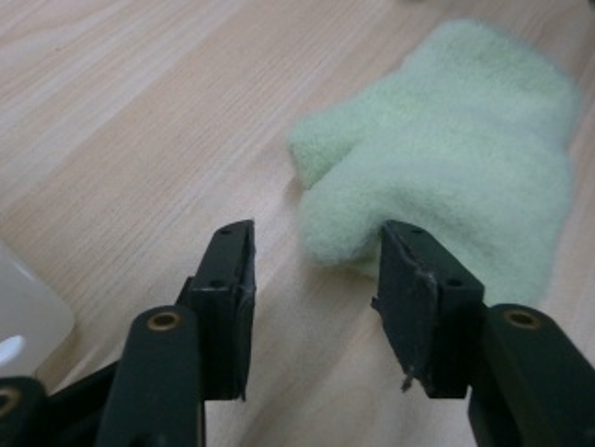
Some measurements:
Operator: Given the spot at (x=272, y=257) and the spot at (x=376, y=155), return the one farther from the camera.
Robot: the spot at (x=272, y=257)
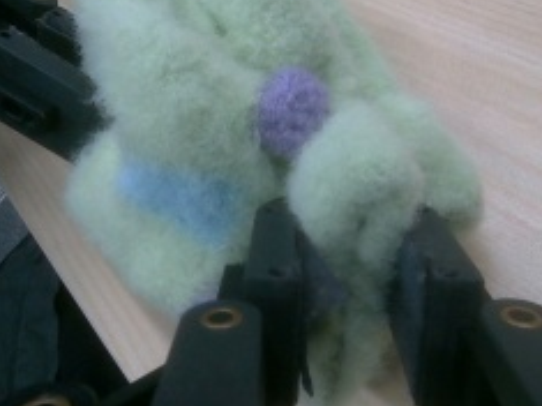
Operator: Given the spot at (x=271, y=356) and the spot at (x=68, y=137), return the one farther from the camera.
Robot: the spot at (x=68, y=137)
